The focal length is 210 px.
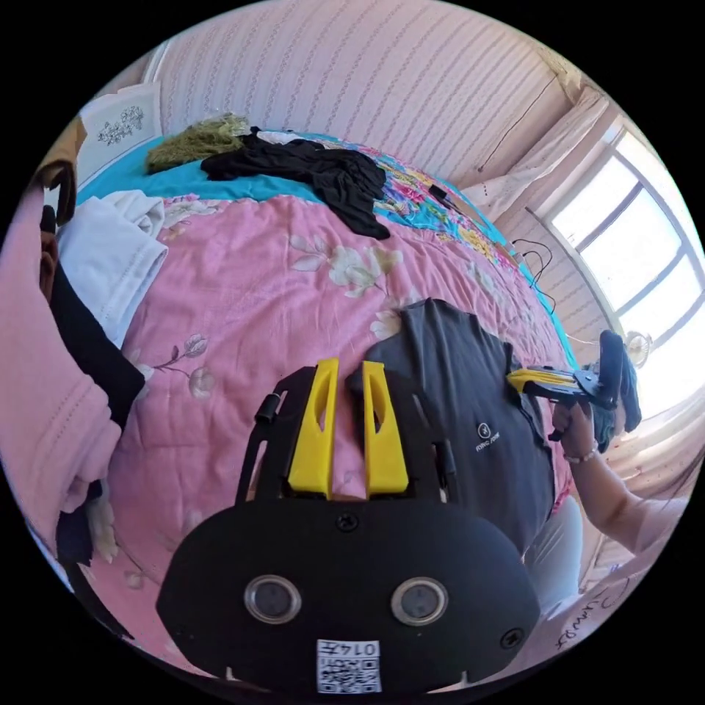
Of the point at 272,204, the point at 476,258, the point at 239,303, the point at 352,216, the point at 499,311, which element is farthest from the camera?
the point at 476,258

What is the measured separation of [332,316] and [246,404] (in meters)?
0.143

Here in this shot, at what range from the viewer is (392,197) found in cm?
55.4

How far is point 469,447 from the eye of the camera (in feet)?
0.838

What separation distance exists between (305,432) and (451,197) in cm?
144.6

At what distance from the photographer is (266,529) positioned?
4.1cm

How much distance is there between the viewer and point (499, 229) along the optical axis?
55.74 inches

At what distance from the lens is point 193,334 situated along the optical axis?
0.177m

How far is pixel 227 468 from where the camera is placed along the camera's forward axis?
146 millimetres

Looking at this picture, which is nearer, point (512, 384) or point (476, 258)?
point (512, 384)

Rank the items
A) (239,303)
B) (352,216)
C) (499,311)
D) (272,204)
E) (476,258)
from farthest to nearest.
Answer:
(476,258) → (499,311) → (352,216) → (272,204) → (239,303)

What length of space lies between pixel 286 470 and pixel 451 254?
579mm

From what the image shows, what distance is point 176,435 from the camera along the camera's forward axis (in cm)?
13.9

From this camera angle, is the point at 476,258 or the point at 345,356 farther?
the point at 476,258

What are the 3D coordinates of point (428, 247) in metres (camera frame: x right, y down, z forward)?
(0.166, -0.257, 0.415)

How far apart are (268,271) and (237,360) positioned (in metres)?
0.125

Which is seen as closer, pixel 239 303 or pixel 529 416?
pixel 239 303

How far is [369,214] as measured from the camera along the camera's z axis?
1.250 ft

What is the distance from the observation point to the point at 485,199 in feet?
3.931

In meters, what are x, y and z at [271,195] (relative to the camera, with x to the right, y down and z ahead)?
(-0.175, -0.340, 0.327)

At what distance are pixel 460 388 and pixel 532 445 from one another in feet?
0.774

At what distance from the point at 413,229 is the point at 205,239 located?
0.487 meters

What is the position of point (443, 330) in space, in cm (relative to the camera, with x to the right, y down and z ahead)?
(15.1, -5.0, 33.4)
